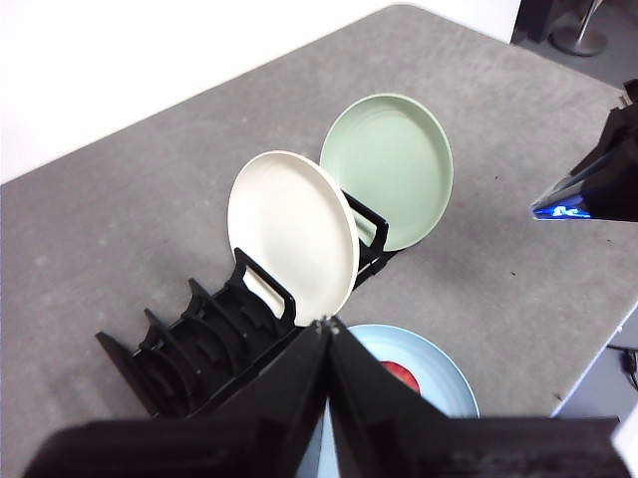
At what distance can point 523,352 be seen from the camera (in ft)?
1.737

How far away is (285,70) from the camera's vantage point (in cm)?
94.7

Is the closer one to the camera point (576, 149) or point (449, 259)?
point (449, 259)

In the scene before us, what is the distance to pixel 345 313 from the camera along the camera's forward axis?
57.0cm

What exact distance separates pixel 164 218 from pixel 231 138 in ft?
0.669

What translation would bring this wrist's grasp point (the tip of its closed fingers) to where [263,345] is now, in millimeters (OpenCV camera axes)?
(-73, 97, 397)

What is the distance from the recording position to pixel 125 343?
547 millimetres

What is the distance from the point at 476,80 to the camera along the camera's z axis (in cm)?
90.6

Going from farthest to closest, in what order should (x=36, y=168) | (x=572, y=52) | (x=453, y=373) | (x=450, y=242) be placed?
(x=572, y=52)
(x=36, y=168)
(x=450, y=242)
(x=453, y=373)

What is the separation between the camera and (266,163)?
51.6 centimetres

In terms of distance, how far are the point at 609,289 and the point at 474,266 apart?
0.554 feet

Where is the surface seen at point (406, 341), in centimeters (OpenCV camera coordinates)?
(9.2, 11.7, 52.1)

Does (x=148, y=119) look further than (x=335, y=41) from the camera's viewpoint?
No

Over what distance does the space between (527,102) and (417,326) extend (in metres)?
0.541

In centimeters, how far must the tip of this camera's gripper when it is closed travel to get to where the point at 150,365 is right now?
43.4

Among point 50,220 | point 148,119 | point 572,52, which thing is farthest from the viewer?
point 572,52

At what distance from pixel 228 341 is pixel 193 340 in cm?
4.4

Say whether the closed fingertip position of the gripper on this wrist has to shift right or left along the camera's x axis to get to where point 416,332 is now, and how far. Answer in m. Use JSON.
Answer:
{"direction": "right", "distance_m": 0.109}

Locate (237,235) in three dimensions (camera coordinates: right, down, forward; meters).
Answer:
(-0.111, -0.005, 0.565)

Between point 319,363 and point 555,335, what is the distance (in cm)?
52.4

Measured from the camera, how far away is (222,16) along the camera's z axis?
0.842 metres

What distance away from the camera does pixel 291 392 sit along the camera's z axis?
0.286ft

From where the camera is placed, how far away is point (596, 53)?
265.7 cm

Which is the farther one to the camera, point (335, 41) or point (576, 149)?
point (335, 41)

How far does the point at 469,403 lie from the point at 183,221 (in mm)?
458

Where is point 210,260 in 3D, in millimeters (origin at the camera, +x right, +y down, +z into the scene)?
(-160, 29, 628)

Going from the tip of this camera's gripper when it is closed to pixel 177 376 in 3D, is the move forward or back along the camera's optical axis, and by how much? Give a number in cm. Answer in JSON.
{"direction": "forward", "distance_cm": 35.8}
